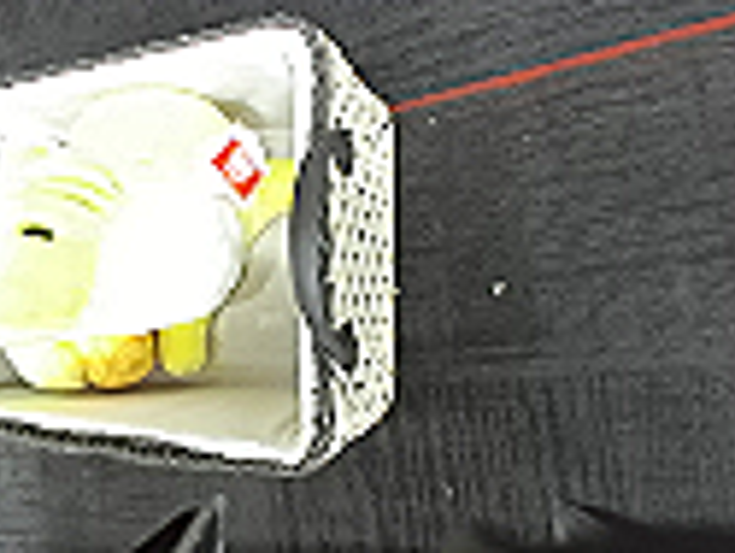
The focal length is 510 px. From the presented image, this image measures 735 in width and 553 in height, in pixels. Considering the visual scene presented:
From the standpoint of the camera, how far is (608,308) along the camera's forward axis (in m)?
0.425

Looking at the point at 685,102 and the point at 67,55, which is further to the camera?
the point at 67,55

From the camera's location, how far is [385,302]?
0.437m

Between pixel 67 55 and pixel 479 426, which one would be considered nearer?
pixel 479 426

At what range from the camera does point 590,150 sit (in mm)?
433

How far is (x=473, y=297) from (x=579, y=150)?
0.145m

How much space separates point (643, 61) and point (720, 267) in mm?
167

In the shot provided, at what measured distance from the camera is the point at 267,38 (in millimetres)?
319

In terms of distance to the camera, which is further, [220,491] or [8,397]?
[220,491]

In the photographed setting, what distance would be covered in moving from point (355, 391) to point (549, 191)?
23.0 centimetres

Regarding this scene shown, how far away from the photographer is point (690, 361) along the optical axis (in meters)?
0.406

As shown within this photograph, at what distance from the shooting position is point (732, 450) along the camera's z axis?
1.303ft

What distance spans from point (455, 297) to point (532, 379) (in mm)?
91

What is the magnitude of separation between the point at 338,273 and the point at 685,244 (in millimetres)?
266

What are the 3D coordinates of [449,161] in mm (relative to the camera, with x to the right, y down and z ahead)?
(71, -101, 465)

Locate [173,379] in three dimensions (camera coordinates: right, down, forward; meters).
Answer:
(-0.195, 0.104, 0.498)

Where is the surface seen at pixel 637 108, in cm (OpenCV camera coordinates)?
(20.8, -13.0, 42.4)

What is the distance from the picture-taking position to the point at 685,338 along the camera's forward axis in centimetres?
40.8

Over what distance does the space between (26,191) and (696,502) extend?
1.685 ft

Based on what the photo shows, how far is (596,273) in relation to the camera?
0.429 meters

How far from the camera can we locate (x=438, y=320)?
46.4cm
